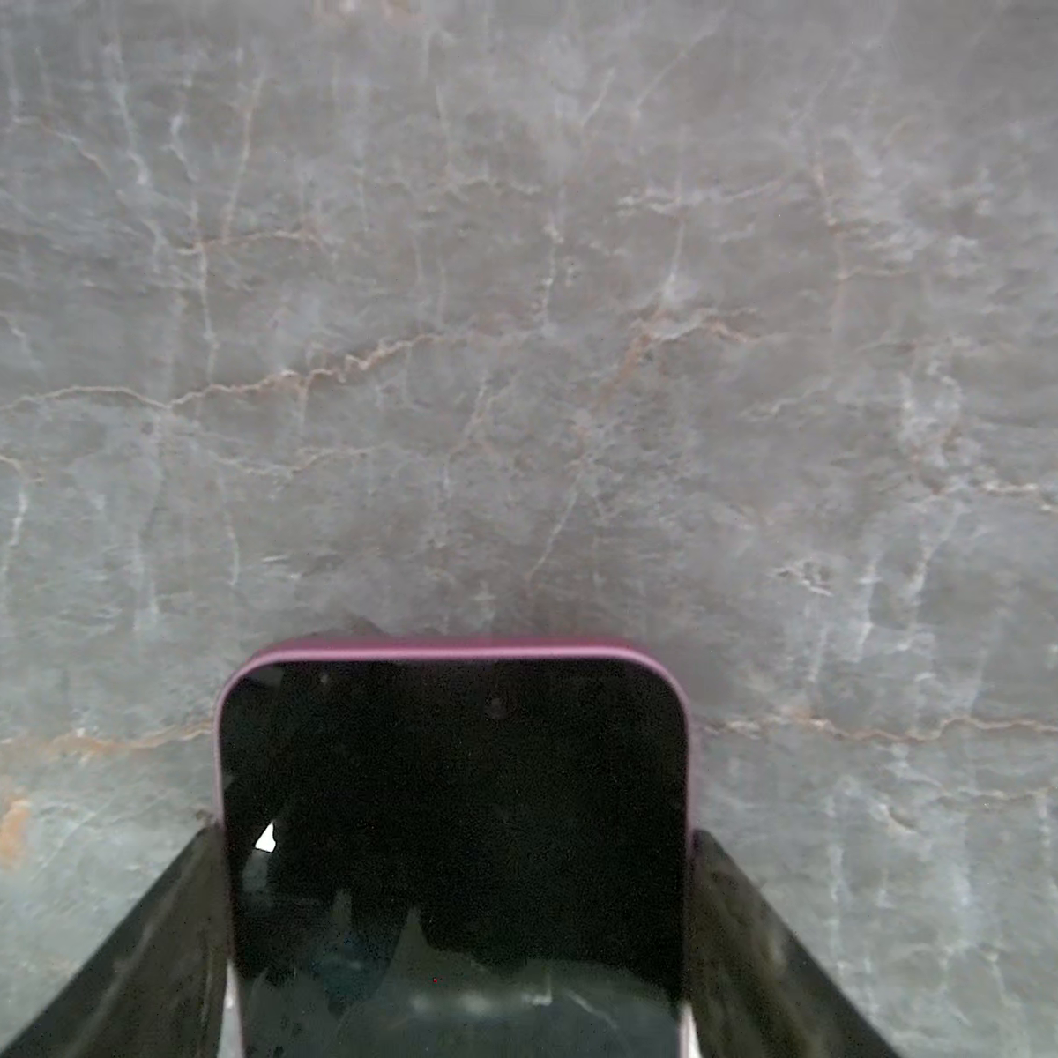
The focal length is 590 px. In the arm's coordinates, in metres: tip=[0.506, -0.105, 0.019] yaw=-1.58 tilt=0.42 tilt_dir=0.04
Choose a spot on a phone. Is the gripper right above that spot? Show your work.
Phone: pixel (456, 787)
Where the gripper would land: (450, 863)
Error right in the image ~ 0.001 m
Error up in the image ~ 0.016 m
Image right, in the arm's axes = (cos(yaw), sin(yaw)) = (cos(-1.58), sin(-1.58)) = (-0.009, -1.000)
Image up, in the arm's axes = (-sin(yaw), cos(yaw)) = (1.000, -0.009)
Move = error right * image right + error up * image up = 0.001 * (-0.009, -1.000) + 0.016 * (1.000, -0.009) = (0.016, -0.001) m
Target = tip + move = (0.506, -0.105) + (0.016, -0.001) = (0.522, -0.106) m
Length of the move = sqrt(0.016**2 + (-0.001)**2) = 0.016 m
Lined up (within 0.02 m)? 0.016 < 0.02, so yes
